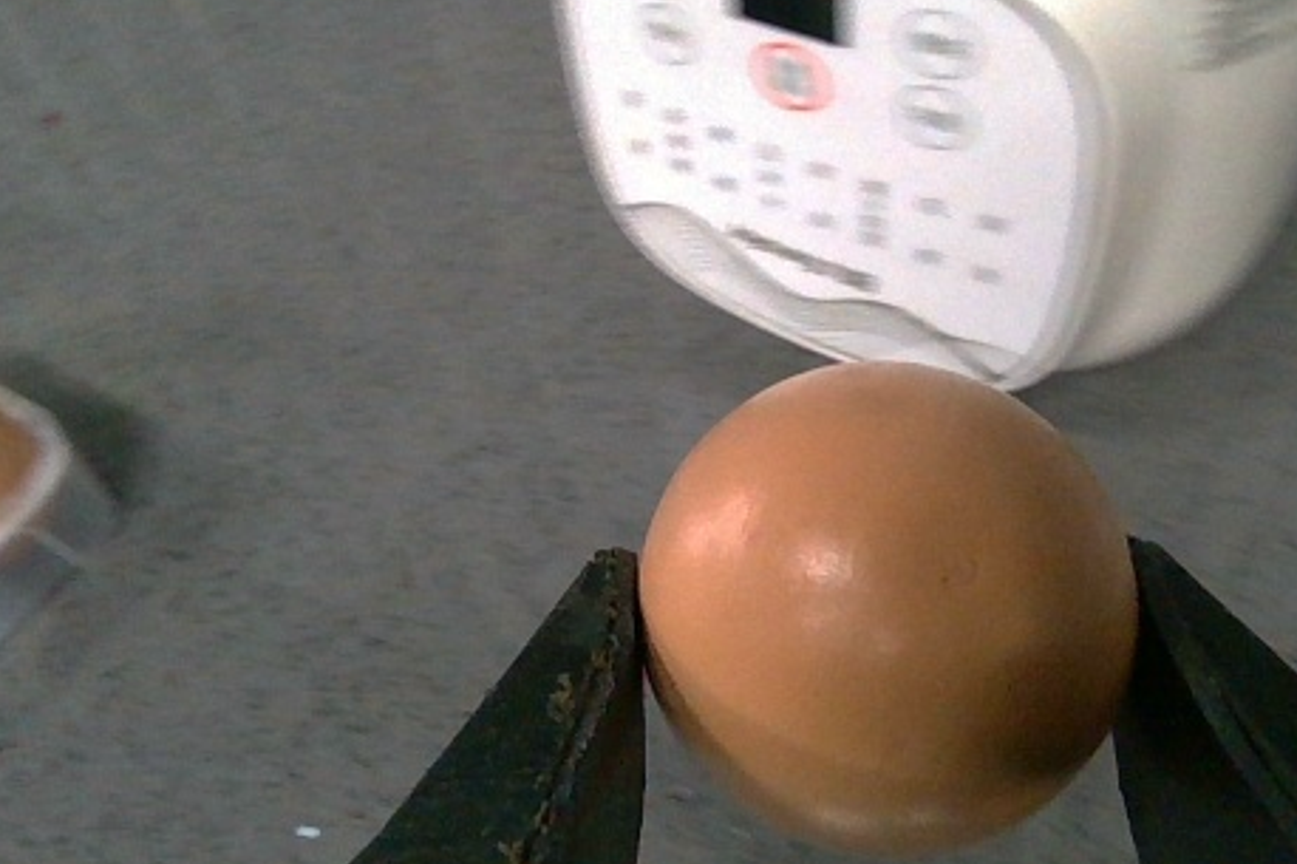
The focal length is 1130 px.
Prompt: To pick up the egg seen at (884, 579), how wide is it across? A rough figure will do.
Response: 4cm

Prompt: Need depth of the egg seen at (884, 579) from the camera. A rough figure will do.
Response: 8cm

